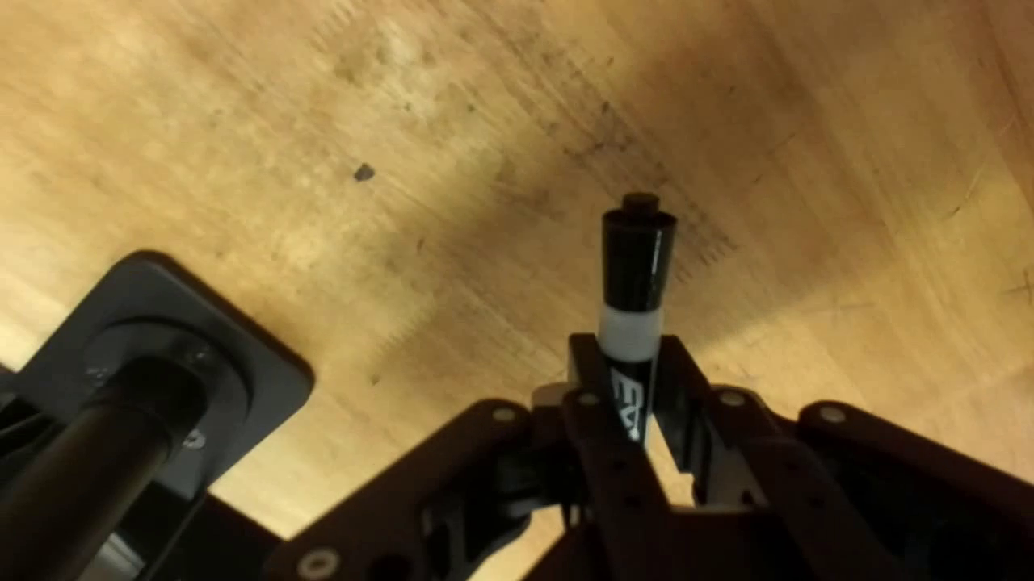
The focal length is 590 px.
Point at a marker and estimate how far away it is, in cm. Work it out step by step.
Pixel: (636, 224)
Endpoints: (601, 312), (661, 320)
Size in pixels = √((661 − 601)² + (320 − 312)²) = 61 px
True size ≈ 1.6 cm
Distance = focal length × true size / size in pixels = 590 × 1.6 / 61 = 15.5 cm
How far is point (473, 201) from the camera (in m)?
0.189
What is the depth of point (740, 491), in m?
0.102
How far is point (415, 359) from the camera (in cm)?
21.6
